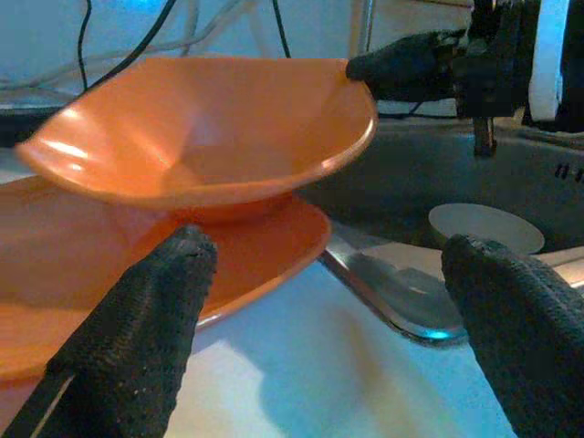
Which one is more distant from the lens: point <357, 59> or point <548, 349>?
point <357, 59>
Please report the distance between the lens and point <254, 187>. (Unit: mm)
approximately 159 mm
How far into the scene is point <517, 354>, counting from the camera (mm)?
approximately 70 mm
I want to know how far point <5, 92> is from the camera. (Unit: mm)
approximately 433 mm
How much is the distance from point <195, 277> to point <548, 349> (mm)?
approximately 71 mm
the depth at point <195, 277> (mm)?
approximately 85 mm
Quick sanity check: point <186, 267> more than 42 mm out from the camera?
yes
Estimate the true distance between point <186, 267> and point <5, 92>. (Unit: mm)
approximately 503 mm
